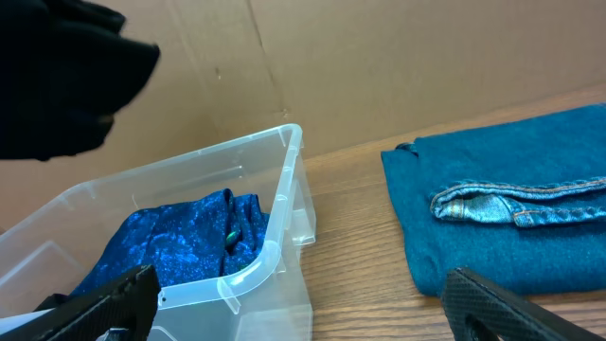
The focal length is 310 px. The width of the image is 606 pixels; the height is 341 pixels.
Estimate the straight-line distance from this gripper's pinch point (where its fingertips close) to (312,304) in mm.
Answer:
243

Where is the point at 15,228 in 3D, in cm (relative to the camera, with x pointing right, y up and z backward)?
(-36.8, -7.7, -39.3)

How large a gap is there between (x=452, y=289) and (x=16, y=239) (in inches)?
19.82

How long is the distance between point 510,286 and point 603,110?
0.978 feet

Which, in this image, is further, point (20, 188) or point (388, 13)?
point (20, 188)

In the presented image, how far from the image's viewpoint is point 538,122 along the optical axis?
0.40 metres

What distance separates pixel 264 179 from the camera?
0.45m

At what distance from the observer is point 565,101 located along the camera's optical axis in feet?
1.72

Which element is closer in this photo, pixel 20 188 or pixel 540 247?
pixel 540 247

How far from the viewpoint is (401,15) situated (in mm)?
526

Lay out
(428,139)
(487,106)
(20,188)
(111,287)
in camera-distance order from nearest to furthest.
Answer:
(111,287)
(428,139)
(487,106)
(20,188)

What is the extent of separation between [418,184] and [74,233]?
1.617 ft

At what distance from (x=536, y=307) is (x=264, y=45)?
0.57 m

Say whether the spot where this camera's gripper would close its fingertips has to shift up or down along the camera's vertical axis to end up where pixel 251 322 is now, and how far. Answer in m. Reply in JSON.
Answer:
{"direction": "down", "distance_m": 0.069}

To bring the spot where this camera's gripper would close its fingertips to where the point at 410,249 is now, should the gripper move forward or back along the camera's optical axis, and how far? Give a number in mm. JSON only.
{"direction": "forward", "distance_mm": 193}

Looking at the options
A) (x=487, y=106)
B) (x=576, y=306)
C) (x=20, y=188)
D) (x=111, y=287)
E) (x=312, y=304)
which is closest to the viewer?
(x=111, y=287)

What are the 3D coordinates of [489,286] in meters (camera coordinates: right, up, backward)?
(0.047, -0.029, -0.075)

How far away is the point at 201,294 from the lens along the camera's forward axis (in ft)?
0.60

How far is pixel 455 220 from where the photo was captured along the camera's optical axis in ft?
0.95

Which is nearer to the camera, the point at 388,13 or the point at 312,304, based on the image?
the point at 312,304

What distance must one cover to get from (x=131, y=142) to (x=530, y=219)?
70.8cm

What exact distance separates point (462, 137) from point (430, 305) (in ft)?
0.79

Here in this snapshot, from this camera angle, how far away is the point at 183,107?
627 millimetres

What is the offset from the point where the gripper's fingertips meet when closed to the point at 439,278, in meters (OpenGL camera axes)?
(0.120, -0.058, -0.167)

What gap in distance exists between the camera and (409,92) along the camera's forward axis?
58.1cm

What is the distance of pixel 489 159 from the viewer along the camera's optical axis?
0.35 meters

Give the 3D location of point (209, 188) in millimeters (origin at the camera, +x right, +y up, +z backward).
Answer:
(-137, -30, -464)
